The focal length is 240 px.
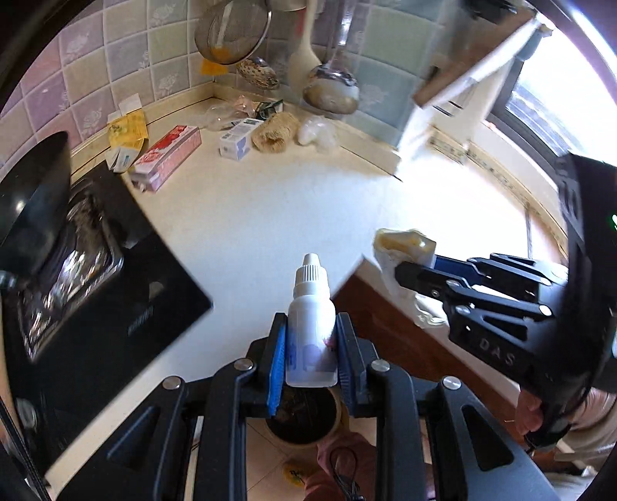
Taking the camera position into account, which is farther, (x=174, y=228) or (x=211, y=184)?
(x=211, y=184)

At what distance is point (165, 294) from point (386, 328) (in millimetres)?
311

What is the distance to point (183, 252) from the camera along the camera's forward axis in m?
0.243

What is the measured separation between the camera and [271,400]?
7.0 centimetres

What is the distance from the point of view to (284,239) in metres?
0.271

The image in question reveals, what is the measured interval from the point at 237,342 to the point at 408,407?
0.585 feet

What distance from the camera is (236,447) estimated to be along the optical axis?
0.046 meters

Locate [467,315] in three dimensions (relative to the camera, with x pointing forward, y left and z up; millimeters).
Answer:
(91, -76, -26)

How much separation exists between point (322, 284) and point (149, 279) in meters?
0.201

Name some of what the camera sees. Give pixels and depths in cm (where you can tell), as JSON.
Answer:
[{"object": "black stove", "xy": [77, 269]}, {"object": "round bin", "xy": [304, 420], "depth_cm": 74.7}, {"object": "small white dropper bottle", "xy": [310, 308], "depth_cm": 11.2}, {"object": "strainer", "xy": [231, 30]}, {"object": "pink carton", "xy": [166, 158], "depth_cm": 28.4}, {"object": "loofah", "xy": [276, 133], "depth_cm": 32.8}]

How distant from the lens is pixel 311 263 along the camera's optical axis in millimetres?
133

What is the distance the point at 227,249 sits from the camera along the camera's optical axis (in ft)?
0.832

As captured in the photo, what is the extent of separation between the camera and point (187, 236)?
0.835 ft

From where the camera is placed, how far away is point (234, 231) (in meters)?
0.267

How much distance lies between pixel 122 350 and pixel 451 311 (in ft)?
0.900

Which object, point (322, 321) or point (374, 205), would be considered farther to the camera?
point (374, 205)

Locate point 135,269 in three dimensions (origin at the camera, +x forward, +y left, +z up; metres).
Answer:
(0.217, 0.194, -0.010)

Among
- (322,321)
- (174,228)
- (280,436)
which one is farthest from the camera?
(280,436)
